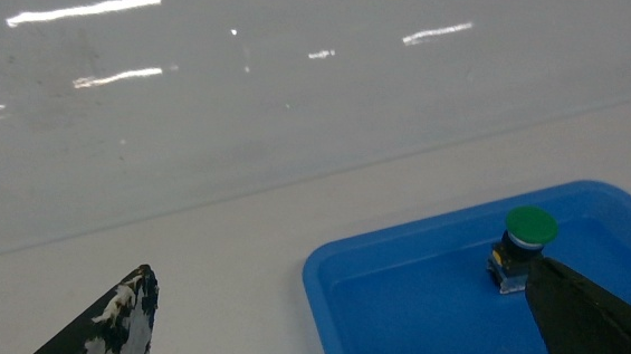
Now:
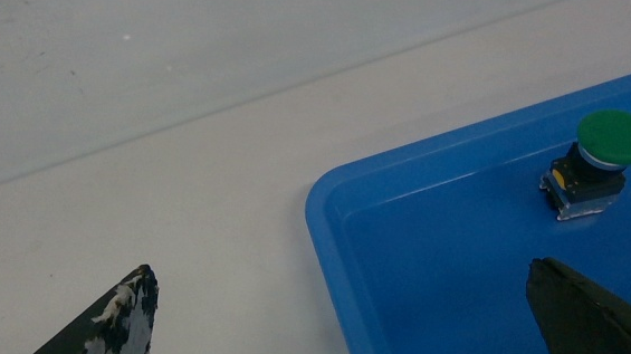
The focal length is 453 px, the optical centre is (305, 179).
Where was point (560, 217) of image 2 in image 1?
[501, 290]
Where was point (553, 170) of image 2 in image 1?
[493, 251]
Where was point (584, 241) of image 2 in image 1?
[521, 310]
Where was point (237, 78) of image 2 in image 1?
[249, 172]
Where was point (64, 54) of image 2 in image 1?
[116, 142]
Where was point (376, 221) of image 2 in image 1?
[358, 288]
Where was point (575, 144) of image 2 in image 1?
[506, 231]
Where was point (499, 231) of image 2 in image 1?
[455, 300]
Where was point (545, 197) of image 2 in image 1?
[491, 275]
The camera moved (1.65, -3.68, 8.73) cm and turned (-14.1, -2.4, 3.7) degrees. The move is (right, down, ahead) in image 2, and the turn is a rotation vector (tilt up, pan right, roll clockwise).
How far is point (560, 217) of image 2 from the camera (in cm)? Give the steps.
In image 1: (501, 290)
Lens distortion: small
With the camera's turn undone = (501, 290) rotated by (14.1, 2.4, -3.7) degrees = (522, 164)
Disparity in y = 164 - 217 = -53 px
Pixels from centre = 164 - 179 = -15 px
Depth = (focal length · move down - pixels from centre · move ahead) / disparity = (453 · (-3.68) - (-15) · 8.73) / (-53) = (-1667.04 - (-130.95)) / (-53) = -1536.09 / (-53) = 29.0 cm
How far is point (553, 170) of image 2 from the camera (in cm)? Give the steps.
In image 1: (493, 251)
Lens distortion: small
With the camera's turn undone = (493, 251) rotated by (14.1, 2.4, -3.7) degrees = (515, 126)
Disparity in y = 126 - 170 = -44 px
Pixels from centre = 126 - 179 = -53 px
Depth = (focal length · move down - pixels from centre · move ahead) / disparity = (453 · (-3.68) - (-53) · 8.73) / (-44) = (-1667.04 - (-462.69)) / (-44) = -1204.35 / (-44) = 27.4 cm
